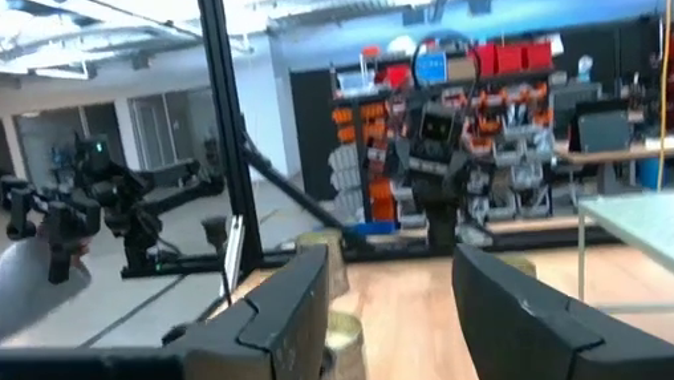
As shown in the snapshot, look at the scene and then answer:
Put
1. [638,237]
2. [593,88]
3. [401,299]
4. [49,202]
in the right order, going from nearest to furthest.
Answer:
[638,237] → [401,299] → [49,202] → [593,88]

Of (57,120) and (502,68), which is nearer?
(502,68)

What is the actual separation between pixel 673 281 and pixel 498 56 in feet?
5.881

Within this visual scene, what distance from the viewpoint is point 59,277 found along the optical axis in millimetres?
657

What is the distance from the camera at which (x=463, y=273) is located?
9.6 centimetres

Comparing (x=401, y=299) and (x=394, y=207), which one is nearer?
(x=401, y=299)

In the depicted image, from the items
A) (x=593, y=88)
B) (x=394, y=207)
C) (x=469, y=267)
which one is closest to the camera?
(x=469, y=267)

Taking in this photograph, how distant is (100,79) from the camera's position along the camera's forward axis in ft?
14.634

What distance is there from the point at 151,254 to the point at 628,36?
4121mm

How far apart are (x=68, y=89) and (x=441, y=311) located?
5009mm

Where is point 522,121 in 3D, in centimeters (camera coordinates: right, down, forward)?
(94.5, -34.8, 215.8)

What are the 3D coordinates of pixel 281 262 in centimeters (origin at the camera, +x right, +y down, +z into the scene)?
(-10.3, 13.6, 81.0)

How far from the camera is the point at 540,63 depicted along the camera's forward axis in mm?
2087

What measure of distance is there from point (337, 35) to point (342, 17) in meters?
0.174

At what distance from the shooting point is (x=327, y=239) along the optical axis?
654mm

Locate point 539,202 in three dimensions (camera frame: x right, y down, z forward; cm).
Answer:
(105.6, 6.6, 220.7)

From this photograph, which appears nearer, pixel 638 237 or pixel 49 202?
pixel 638 237

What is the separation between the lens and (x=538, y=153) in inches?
84.67

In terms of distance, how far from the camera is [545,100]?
212.5 centimetres

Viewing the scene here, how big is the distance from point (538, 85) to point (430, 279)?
1.810 meters

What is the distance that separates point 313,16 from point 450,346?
435.4cm

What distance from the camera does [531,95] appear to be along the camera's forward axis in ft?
6.951

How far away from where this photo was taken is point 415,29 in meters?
4.236
